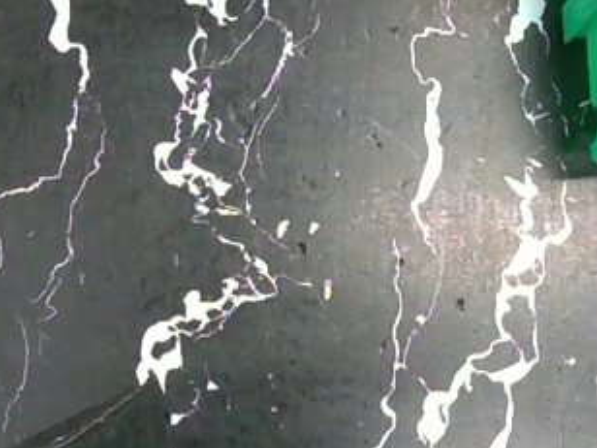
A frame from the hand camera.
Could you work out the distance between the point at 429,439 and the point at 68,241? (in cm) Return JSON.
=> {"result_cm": 15.5}
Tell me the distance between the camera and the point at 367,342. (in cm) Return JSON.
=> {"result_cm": 28.6}
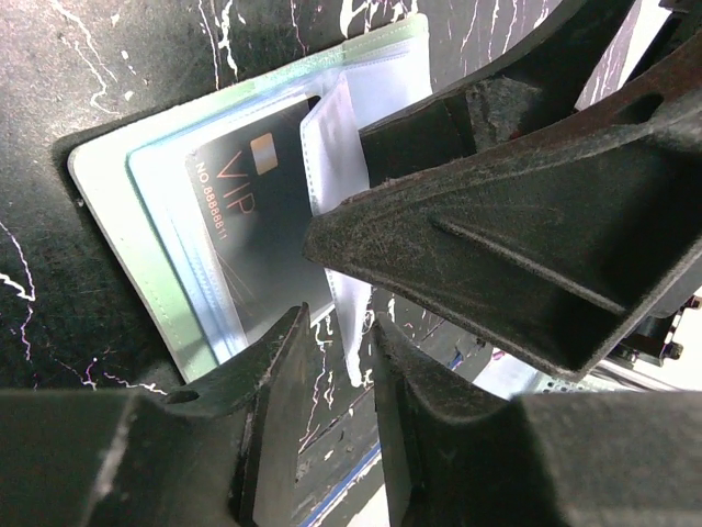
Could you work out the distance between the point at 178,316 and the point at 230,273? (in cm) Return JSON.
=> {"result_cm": 2.1}
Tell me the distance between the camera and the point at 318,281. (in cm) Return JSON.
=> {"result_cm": 17.9}
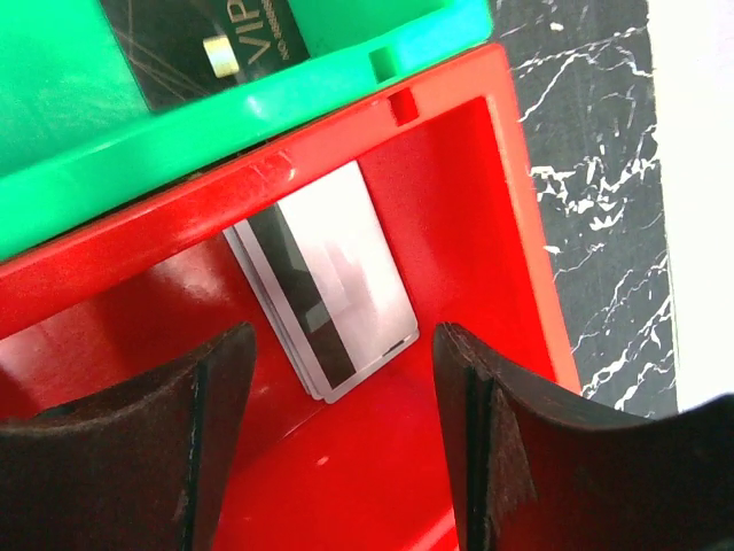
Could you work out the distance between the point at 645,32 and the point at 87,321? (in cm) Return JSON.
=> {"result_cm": 33.3}
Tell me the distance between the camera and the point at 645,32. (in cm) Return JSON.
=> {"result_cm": 27.3}
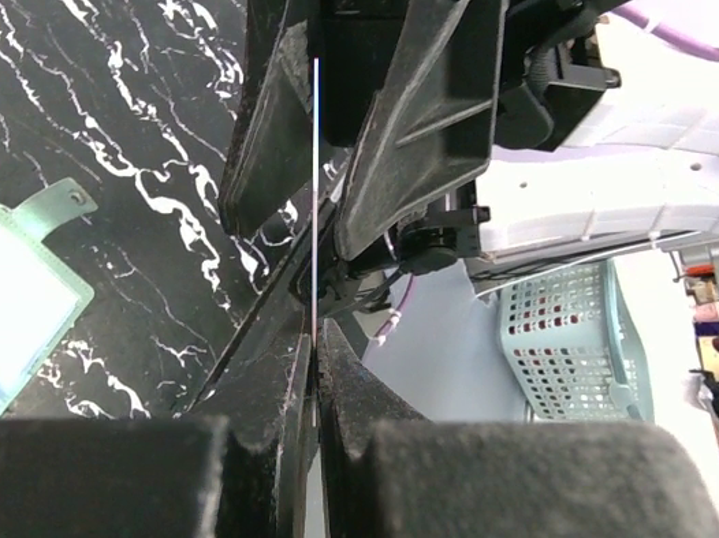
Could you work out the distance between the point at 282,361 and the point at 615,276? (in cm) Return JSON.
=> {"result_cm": 81.0}
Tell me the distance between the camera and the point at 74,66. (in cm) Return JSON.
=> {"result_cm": 32.3}
